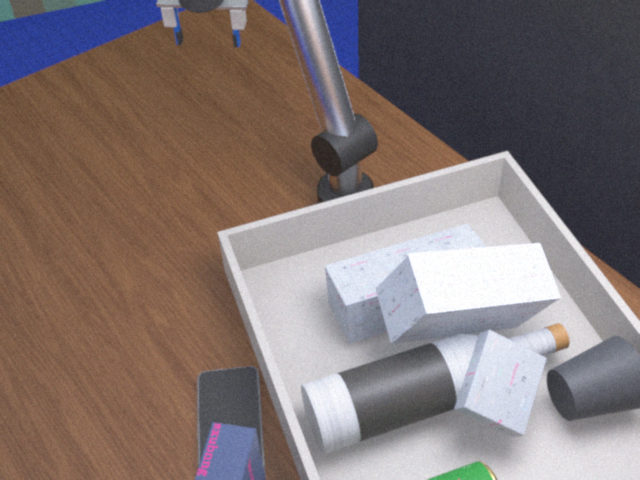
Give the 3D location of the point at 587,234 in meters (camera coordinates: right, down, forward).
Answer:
(0.495, -0.010, 1.516)

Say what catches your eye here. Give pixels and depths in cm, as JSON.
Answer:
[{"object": "box", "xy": [465, 291], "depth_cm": 84.0}, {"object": "bottle", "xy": [401, 388], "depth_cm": 85.3}]

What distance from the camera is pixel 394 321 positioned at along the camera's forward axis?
34.39 inches

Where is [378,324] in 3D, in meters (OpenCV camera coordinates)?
(0.069, 0.100, 0.964)

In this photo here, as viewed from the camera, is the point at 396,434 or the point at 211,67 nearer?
the point at 396,434

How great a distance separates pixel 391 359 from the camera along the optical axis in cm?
87.9

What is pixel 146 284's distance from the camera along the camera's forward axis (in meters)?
1.058

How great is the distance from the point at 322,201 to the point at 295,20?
10.04 inches

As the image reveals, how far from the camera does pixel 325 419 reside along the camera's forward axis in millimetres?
835

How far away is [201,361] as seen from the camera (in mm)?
974

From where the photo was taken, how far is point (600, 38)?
1.271m

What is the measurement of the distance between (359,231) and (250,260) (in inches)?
5.94

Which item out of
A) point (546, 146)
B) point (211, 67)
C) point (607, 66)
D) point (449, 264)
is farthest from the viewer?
point (546, 146)

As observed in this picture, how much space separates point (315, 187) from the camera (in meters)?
1.166

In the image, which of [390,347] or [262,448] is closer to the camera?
[262,448]

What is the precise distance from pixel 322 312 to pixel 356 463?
20.6cm

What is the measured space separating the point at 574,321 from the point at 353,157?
1.108ft

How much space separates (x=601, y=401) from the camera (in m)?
0.851
